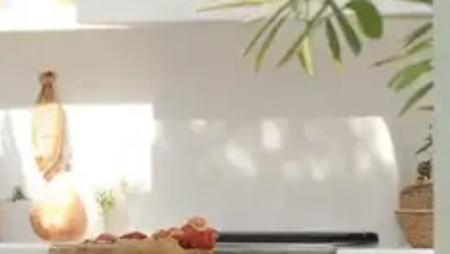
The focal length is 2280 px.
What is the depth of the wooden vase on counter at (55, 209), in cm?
1035.9
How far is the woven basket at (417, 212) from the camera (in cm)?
984.4
